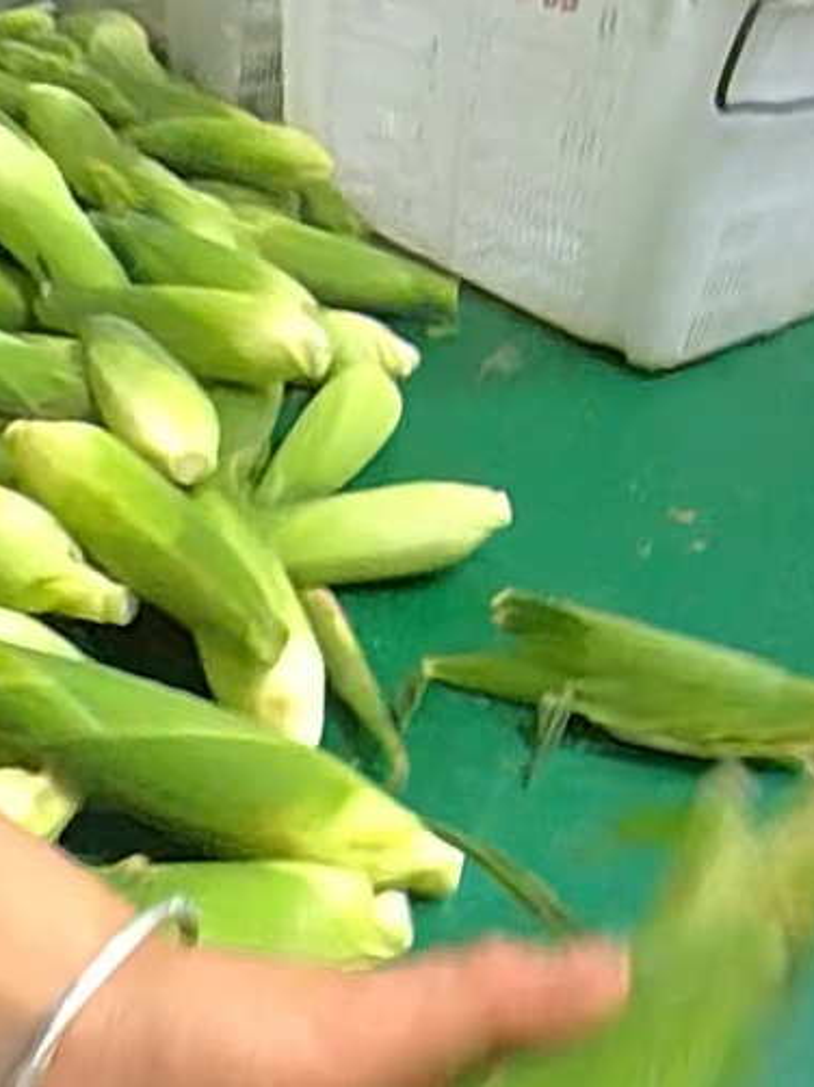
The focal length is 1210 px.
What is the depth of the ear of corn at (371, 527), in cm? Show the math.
Endpoints: (268, 546), (512, 506)
True span ≈ 17.0 cm
Apparent span = √((512 − 268)² + (546 − 506)²) = 247 px
Distance from the camera = focal length × true span / apparent span = 1210 × 17.0 / 247 = 83.3 cm
